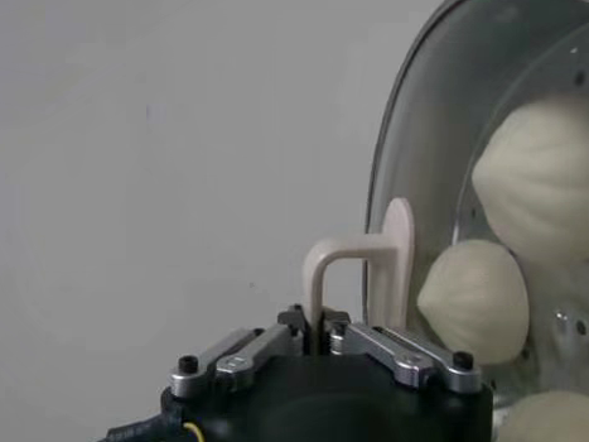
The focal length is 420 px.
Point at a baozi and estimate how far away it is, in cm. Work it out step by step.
Pixel: (558, 169)
Edges: (556, 96), (556, 262)
Span in the image = 262 − 96 = 166 px
Real span ≈ 7.5 cm
Distance from the camera = focal length × real span ÷ span in the image = 420 × 7.5 ÷ 166 = 19.0 cm
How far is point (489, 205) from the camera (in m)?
0.203
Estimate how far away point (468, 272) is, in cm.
25.0
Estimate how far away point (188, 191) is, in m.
0.541
